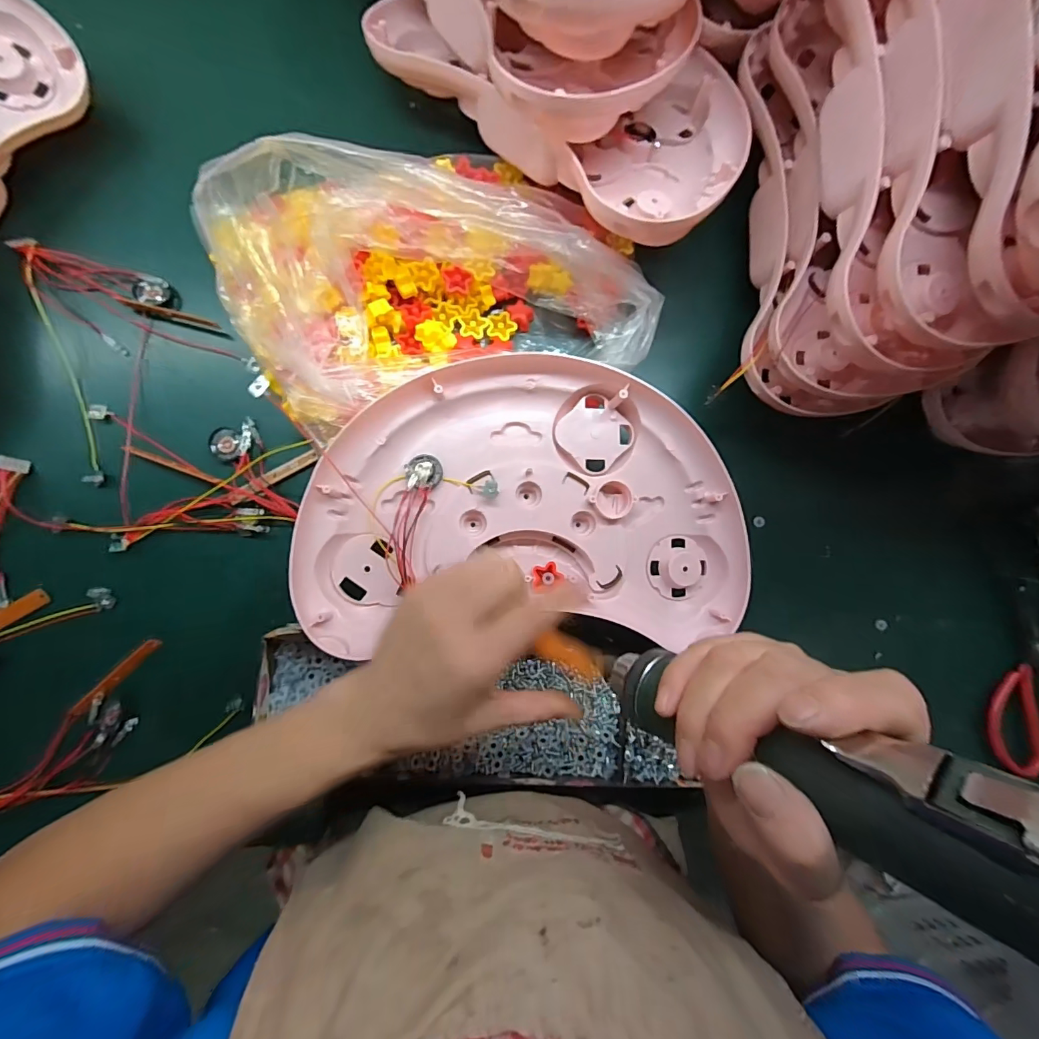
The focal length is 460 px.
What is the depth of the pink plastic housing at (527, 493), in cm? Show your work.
Endpoints: (290, 542), (747, 528)
Real size ≈ 37.3 cm
Apparent size = √((747 − 290)² + (542 − 528)²) = 457 px
Depth = focal length × real size / apparent size = 460 × 37.3 / 457 = 37.5 cm
